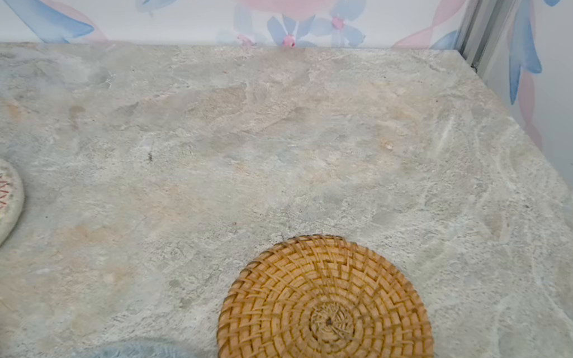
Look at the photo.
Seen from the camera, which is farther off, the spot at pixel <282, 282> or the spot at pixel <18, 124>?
the spot at pixel <18, 124>

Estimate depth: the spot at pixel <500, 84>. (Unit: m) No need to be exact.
~0.43 metres

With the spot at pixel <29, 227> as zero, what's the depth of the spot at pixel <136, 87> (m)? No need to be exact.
~0.11 metres

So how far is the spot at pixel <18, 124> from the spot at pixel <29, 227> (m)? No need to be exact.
~0.10 metres

